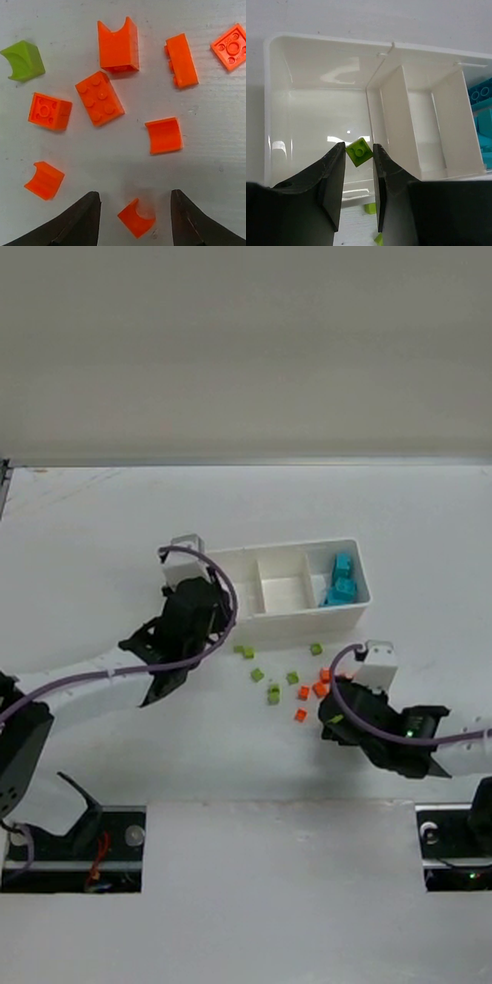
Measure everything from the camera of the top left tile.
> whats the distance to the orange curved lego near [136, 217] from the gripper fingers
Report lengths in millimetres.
14
